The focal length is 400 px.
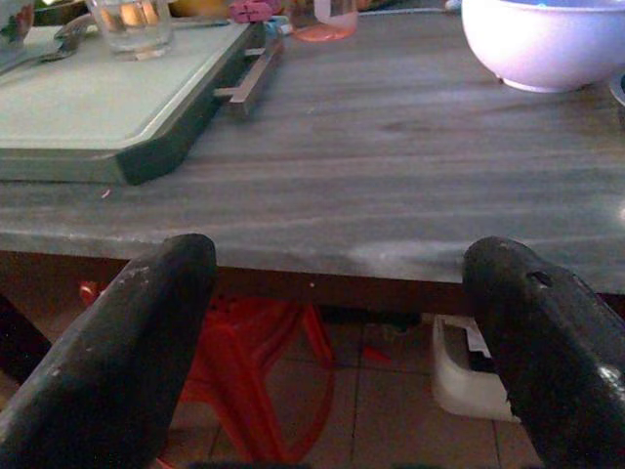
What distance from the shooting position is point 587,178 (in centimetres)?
20.5

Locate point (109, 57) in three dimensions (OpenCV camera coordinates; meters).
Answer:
(-0.177, -0.153, 0.340)

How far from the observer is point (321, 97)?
0.957ft

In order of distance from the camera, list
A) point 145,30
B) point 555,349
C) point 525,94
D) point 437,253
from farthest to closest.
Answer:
point 145,30 → point 525,94 → point 437,253 → point 555,349

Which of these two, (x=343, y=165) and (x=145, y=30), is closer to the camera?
(x=343, y=165)

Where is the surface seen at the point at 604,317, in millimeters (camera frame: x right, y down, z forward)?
(48, 14, 66)

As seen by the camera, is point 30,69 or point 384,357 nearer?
point 30,69

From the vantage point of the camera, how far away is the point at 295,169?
0.740 feet

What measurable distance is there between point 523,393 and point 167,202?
186 millimetres

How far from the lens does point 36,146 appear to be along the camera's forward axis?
8.81 inches

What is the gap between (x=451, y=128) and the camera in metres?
0.249

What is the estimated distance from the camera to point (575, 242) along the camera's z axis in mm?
173

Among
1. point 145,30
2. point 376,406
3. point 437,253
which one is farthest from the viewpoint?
point 376,406

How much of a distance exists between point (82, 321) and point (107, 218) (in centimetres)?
15.9

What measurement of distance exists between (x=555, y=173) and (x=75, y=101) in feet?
0.997

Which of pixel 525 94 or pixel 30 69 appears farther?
pixel 30 69

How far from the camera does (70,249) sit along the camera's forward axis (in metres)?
0.203

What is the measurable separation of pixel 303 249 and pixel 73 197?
13.5 cm

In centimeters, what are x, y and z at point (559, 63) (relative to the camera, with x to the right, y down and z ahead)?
(15.1, -10.6, 24.4)

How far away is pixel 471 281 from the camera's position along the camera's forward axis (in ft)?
0.328

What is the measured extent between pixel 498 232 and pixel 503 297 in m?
0.106

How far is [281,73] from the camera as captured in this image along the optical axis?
0.330 metres

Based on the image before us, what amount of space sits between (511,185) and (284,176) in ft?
0.392
